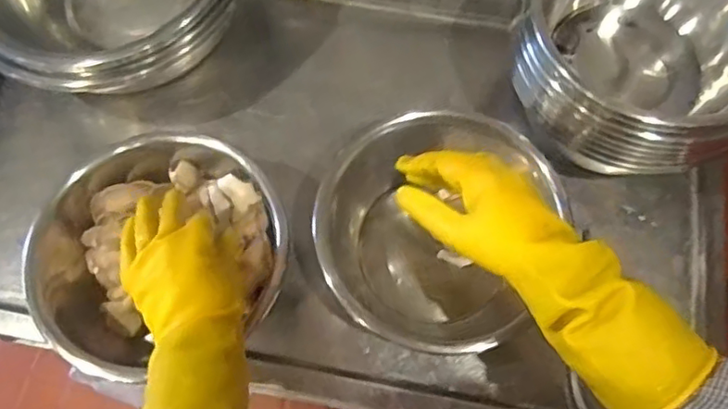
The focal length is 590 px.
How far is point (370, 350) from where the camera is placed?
1.950ft

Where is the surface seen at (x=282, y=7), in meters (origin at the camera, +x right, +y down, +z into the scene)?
(-0.102, -0.249, 0.744)

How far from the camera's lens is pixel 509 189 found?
0.421m

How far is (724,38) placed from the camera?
575 mm

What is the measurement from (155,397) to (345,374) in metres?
0.229

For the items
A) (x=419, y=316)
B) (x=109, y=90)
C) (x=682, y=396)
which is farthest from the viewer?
(x=109, y=90)

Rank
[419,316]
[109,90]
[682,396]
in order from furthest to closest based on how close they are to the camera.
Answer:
[109,90] > [419,316] > [682,396]

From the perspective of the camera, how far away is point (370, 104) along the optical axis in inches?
28.09

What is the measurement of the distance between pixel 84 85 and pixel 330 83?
28.1 cm

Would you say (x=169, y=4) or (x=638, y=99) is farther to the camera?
(x=169, y=4)

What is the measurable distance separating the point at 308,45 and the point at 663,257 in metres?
0.483

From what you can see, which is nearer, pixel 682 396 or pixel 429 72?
pixel 682 396

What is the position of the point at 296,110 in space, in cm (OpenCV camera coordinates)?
(-8.1, -11.4, 71.5)

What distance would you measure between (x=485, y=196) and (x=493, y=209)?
0.011 meters

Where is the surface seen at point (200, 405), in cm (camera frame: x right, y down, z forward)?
(-10.8, 13.3, 38.8)

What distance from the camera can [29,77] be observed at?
62.6 cm

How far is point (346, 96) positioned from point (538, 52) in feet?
0.878

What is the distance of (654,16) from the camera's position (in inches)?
24.24

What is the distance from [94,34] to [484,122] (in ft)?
1.554

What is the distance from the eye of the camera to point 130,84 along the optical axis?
0.674 m

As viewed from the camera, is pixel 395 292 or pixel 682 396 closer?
pixel 682 396

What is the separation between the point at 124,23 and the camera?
2.346 feet

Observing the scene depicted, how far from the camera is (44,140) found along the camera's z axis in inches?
27.35
